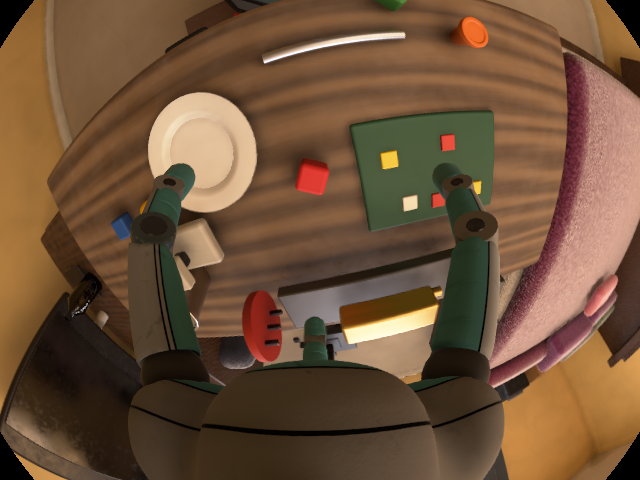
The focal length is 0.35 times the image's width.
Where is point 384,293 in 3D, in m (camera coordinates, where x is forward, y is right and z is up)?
(0.334, 0.101, -0.083)

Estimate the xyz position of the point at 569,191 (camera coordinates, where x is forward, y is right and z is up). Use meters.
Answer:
(0.366, 0.763, 0.148)

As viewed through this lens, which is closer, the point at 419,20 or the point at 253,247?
the point at 419,20

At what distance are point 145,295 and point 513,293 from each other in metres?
1.211

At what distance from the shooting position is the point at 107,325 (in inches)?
35.99

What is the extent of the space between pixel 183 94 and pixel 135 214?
0.244m

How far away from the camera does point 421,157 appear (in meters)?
0.282

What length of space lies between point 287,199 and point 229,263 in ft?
0.562

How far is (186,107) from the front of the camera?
22.7 centimetres

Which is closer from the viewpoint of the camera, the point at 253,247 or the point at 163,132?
the point at 163,132

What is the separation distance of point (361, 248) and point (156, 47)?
1377 mm

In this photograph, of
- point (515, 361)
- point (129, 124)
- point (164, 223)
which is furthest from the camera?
point (515, 361)

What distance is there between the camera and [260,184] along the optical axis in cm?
31.2

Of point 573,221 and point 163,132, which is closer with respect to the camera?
point 163,132

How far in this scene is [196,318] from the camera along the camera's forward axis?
32.2cm

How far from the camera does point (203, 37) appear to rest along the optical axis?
0.602 ft

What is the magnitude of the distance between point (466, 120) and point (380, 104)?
134 mm

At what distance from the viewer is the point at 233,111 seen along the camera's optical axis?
0.238 meters

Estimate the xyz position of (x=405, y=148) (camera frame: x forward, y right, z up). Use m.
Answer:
(0.276, 0.117, 0.126)

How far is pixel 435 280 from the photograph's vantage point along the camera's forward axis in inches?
12.78

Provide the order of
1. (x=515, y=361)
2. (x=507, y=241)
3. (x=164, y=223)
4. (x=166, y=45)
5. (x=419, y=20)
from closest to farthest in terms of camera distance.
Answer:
1. (x=164, y=223)
2. (x=419, y=20)
3. (x=507, y=241)
4. (x=166, y=45)
5. (x=515, y=361)

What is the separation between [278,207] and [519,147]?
0.444m

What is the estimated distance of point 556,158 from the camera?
0.266 metres
